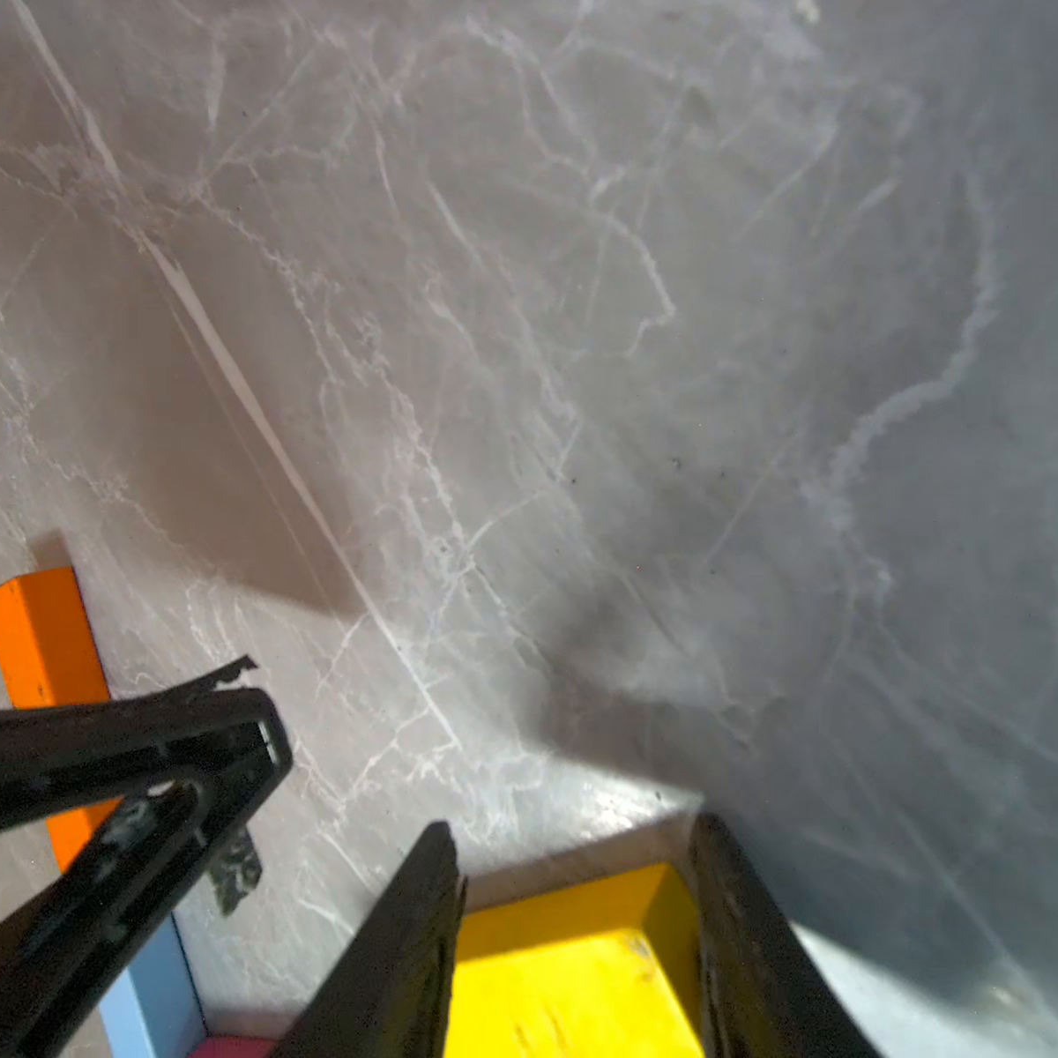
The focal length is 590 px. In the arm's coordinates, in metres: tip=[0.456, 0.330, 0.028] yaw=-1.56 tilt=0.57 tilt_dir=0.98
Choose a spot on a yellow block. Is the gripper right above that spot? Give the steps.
Yellow block: pixel (573, 975)
Where the gripper would land: (609, 814)
Error right in the image ≈ 0.001 m
Error up in the image ≈ -0.017 m
Image right, in the arm's axes = (cos(yaw), sin(yaw)) = (cos(-1.56), sin(-1.56)) = (0.011, -1.000)
Image up, in the arm's axes = (-sin(yaw), cos(yaw)) = (1.000, 0.011)
Move = error right · image right + error up · image up = 0.001 · (0.011, -1.000) + (-0.017) · (1.000, 0.011) = (-0.017, -0.001) m
Goal = tip + move = (0.456, 0.330) + (-0.017, -0.001) = (0.439, 0.329) m
Distance to move = √((-0.017)² + (-0.001)²) = 0.017 m
Lined up (within 0.02 m)? 0.017 < 0.02, so yes
